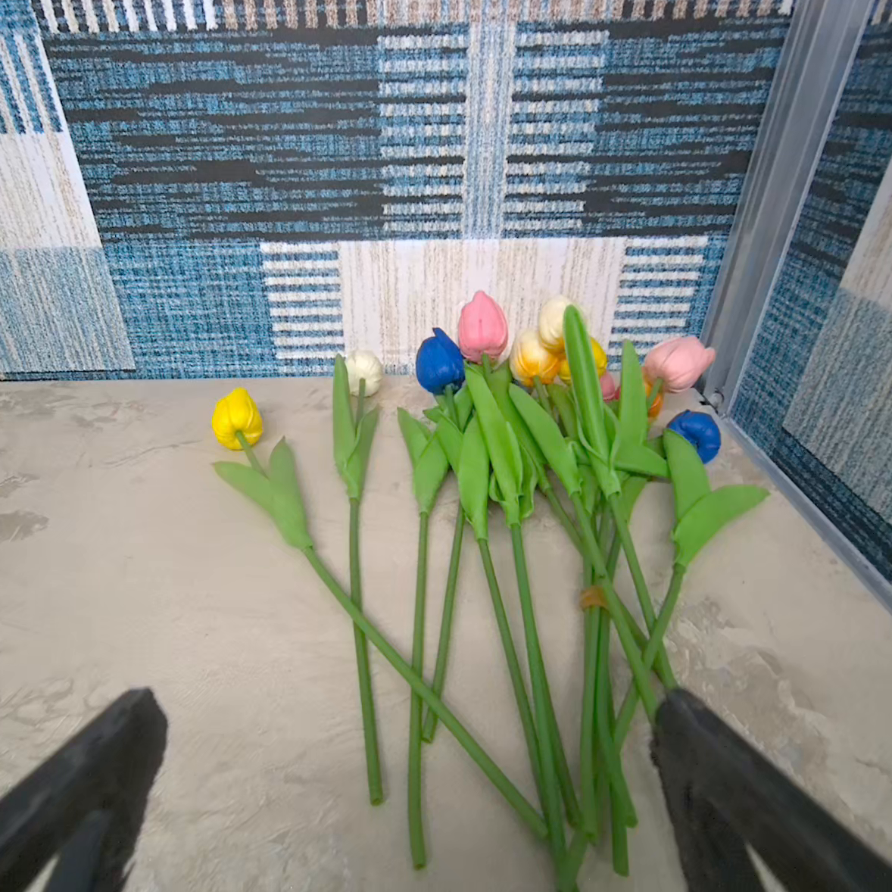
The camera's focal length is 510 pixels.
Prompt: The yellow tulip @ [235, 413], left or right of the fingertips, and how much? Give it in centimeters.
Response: Left: 11.8 cm.

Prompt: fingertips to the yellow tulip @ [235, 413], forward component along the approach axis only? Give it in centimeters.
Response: 27.1 cm.

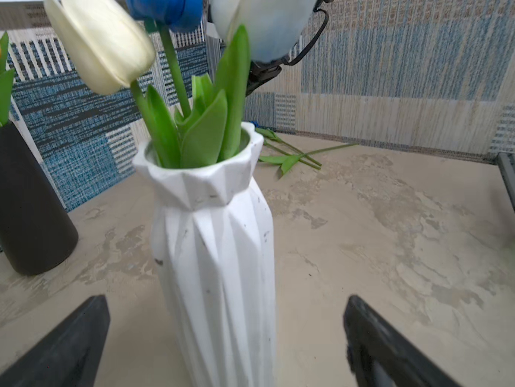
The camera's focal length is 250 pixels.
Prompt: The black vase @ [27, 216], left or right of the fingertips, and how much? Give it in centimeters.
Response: Left: 28.1 cm.

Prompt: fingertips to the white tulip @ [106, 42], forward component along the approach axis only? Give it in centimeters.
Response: 5.0 cm.

